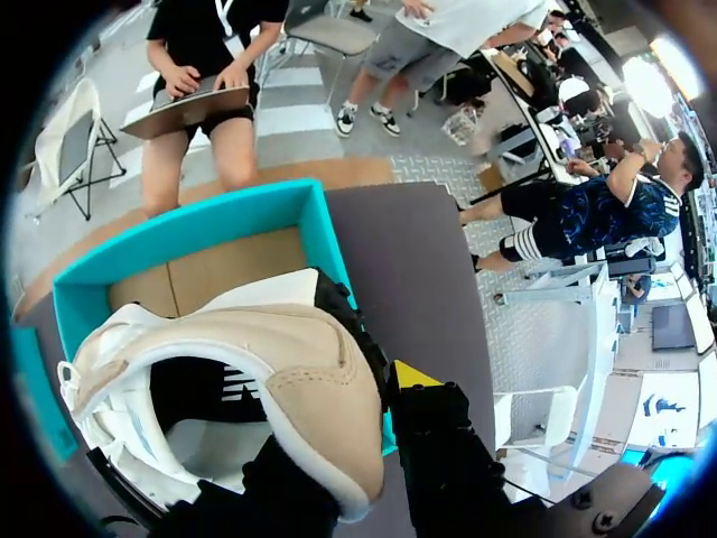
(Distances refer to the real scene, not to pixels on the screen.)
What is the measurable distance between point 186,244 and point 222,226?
0.062 metres

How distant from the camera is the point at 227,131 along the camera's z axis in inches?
17.66

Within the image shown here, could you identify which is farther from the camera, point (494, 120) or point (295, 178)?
point (494, 120)

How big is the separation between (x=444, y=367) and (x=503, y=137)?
2.590 meters

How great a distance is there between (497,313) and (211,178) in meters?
2.053

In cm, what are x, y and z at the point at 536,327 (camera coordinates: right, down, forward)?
(155.0, 50.1, 185.1)

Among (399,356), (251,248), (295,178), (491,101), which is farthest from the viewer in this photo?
(491,101)

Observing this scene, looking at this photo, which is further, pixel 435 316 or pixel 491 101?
pixel 491 101

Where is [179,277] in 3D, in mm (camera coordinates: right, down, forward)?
(-271, 2, 246)

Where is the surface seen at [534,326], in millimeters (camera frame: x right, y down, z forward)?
(1527, 486, 1843)

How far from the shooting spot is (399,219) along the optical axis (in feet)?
1.335

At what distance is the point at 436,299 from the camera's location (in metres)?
0.422

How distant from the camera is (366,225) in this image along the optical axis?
0.381 m

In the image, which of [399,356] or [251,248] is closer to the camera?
[251,248]

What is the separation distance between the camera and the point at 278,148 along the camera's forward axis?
42.13 inches

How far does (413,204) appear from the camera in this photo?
1.387 feet

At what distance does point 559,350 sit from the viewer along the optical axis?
210.1cm

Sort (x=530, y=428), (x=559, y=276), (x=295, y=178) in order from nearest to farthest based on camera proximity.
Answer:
1. (x=295, y=178)
2. (x=559, y=276)
3. (x=530, y=428)

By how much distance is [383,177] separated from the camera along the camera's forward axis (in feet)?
4.286

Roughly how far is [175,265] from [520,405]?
8.393 ft

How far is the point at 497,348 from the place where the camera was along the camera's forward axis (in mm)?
1589

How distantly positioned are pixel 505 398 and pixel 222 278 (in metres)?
1.404

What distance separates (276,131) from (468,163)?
57.07 inches
